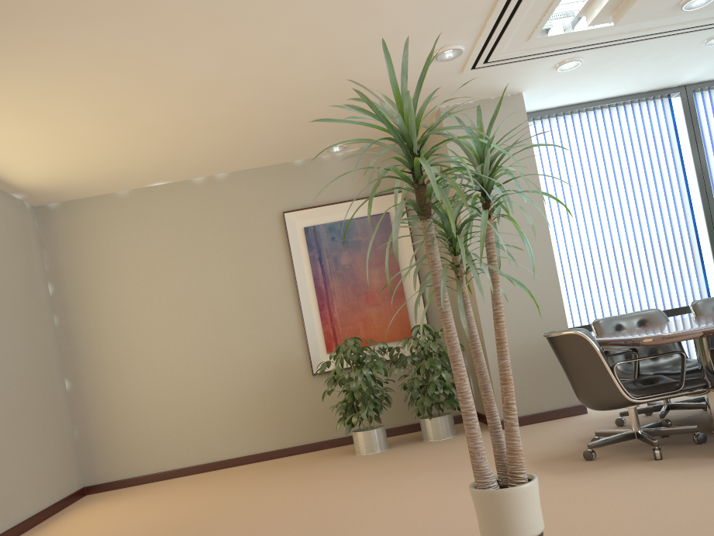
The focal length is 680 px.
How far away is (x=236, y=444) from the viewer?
695 centimetres

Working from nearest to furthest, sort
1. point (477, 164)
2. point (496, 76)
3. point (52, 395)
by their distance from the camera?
point (477, 164), point (496, 76), point (52, 395)

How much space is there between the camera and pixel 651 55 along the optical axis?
6.27 meters

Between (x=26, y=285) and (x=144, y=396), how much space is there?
62.0 inches

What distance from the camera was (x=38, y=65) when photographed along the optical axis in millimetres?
4277

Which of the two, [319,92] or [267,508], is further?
[319,92]

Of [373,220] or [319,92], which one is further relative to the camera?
[373,220]

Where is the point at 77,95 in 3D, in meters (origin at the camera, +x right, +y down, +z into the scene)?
(-1.92, -1.18, 4.79)

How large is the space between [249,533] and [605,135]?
556 centimetres

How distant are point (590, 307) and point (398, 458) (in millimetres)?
2802

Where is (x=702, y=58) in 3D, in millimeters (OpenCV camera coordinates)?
(3220, -1937, 6635)

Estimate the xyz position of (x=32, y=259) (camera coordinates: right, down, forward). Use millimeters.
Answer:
(-3235, -84, 6805)

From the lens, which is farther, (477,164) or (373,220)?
(373,220)

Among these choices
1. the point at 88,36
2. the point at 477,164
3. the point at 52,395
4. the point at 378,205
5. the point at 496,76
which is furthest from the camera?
the point at 378,205

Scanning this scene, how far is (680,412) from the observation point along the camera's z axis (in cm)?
546

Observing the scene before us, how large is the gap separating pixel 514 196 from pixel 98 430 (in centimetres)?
477

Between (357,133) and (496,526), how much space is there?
501 centimetres

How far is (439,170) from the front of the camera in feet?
22.9

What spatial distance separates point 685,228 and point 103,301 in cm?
614

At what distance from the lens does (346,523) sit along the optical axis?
12.6 ft

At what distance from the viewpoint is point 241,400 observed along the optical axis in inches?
276

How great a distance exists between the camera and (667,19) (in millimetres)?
5537

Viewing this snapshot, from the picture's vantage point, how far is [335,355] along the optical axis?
668 centimetres
